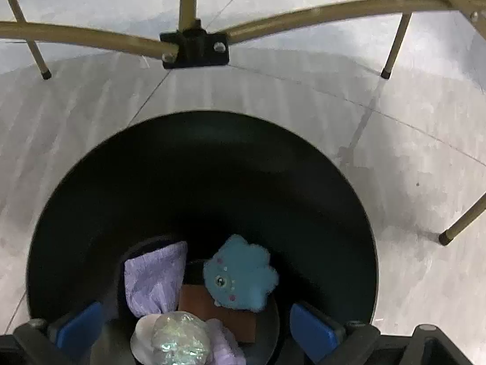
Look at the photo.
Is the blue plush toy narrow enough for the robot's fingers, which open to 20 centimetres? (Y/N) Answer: Y
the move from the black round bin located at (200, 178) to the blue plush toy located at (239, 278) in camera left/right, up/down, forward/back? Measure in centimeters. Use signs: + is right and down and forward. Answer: [4.6, 10.5, 7.6]
